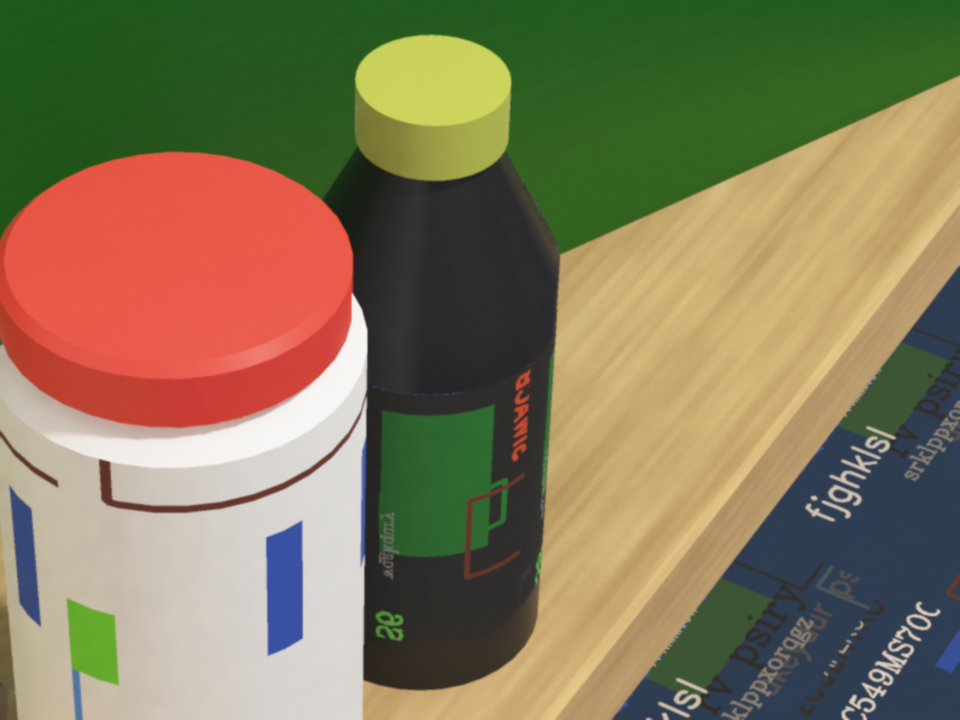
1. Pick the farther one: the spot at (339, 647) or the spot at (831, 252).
the spot at (831, 252)
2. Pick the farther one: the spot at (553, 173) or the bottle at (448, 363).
the spot at (553, 173)
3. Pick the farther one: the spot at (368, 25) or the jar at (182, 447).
the spot at (368, 25)
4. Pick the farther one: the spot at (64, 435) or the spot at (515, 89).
the spot at (515, 89)
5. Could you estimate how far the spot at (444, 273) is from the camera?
61.5 cm
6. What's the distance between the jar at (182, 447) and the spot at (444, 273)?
8.5 cm
